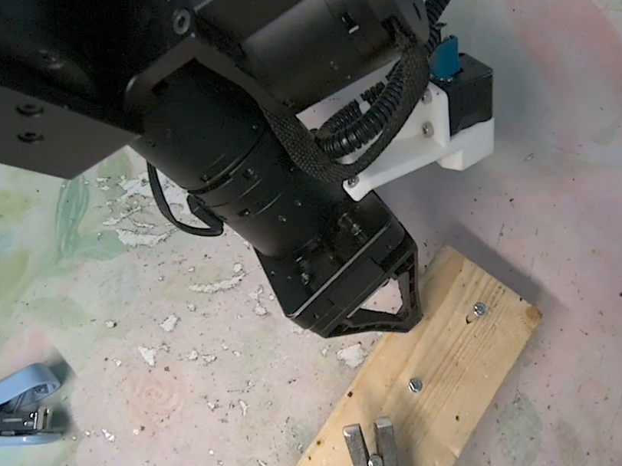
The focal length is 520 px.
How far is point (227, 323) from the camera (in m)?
0.37
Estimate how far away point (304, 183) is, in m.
0.23
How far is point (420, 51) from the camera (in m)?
0.18
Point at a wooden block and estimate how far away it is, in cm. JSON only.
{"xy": [463, 349], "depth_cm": 33.4}
